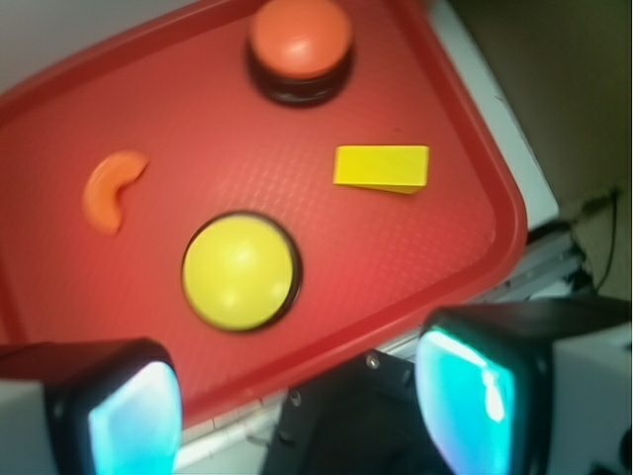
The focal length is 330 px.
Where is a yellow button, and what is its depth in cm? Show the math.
Position in the image: (240, 272)
Edges: (241, 212), (241, 332)
Apparent size = 332 − 212 = 120 px
True size ≈ 8.1 cm
Depth = focal length × true size / apparent size = 330 × 8.1 / 120 = 22.3 cm
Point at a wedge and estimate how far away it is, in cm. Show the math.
Position in the image: (384, 167)
Edges: (333, 170), (427, 170)
Apparent size = 427 − 333 = 94 px
True size ≈ 6.9 cm
Depth = focal length × true size / apparent size = 330 × 6.9 / 94 = 24.2 cm
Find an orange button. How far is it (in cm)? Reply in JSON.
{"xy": [300, 44], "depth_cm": 22.8}
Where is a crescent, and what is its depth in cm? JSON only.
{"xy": [111, 188], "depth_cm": 24.2}
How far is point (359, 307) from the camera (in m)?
0.25
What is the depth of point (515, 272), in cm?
24.6
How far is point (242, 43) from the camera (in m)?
0.27
